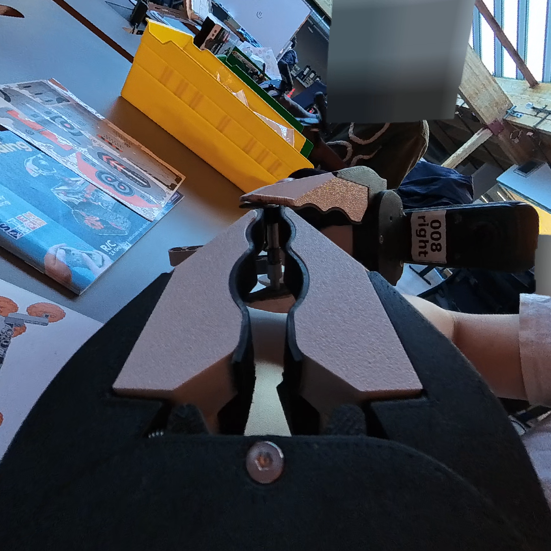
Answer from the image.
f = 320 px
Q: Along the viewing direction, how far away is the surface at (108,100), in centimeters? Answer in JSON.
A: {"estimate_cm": 37.4}
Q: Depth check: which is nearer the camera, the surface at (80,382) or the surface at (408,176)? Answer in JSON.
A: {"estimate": "surface at (80,382)"}
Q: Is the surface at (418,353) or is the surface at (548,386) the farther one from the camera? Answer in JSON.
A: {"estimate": "surface at (548,386)"}
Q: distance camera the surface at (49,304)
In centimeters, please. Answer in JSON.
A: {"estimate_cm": 17.4}
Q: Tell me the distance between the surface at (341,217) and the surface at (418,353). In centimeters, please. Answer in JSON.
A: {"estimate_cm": 13.5}
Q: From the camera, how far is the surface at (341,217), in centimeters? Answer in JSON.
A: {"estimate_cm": 19.6}
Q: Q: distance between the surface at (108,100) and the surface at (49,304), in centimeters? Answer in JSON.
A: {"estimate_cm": 32.2}
